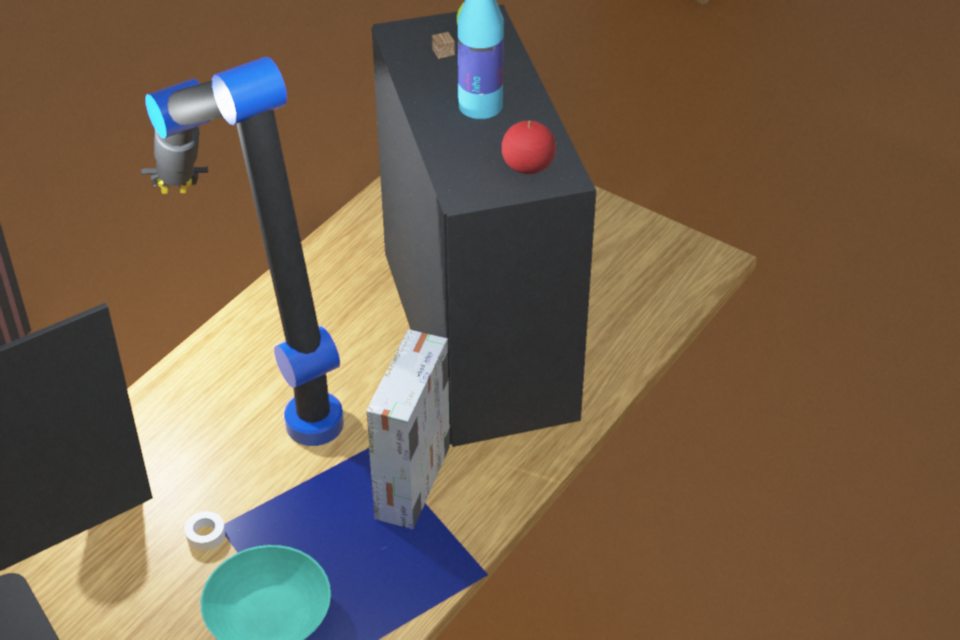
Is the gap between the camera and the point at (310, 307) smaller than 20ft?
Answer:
Yes
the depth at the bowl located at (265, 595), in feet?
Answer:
Approximately 6.9ft
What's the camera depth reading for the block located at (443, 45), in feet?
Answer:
Approximately 7.2ft
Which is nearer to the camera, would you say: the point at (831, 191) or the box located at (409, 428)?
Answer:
The box located at (409, 428)
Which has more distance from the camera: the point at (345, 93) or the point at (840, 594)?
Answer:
The point at (345, 93)
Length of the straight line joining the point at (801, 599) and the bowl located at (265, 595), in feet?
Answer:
Approximately 3.8ft
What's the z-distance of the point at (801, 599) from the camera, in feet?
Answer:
Approximately 9.3ft
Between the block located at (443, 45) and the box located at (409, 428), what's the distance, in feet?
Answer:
Approximately 1.8ft
